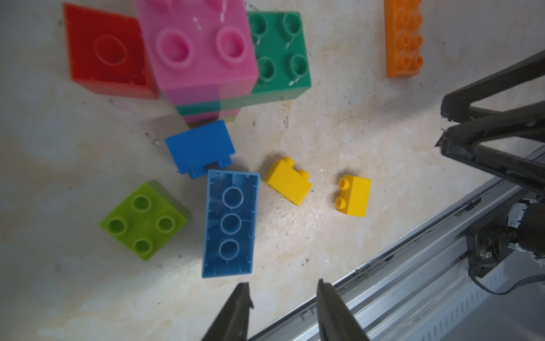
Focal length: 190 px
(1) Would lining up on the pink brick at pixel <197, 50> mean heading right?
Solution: No
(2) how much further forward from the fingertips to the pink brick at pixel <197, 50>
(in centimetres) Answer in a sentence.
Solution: The pink brick at pixel <197, 50> lies ahead of the gripper tips, along the gripper axis, by 0.6 centimetres.
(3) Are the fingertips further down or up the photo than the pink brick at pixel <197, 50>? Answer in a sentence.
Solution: The fingertips are further down in the photo.
